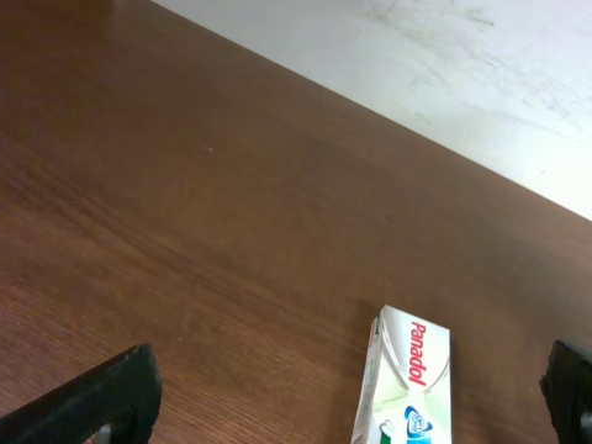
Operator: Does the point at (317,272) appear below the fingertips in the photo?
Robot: no
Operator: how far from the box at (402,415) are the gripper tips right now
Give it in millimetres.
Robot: 150
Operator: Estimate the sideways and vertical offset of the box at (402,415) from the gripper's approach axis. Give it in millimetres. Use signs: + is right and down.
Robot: (26, 122)
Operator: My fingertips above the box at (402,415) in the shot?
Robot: yes
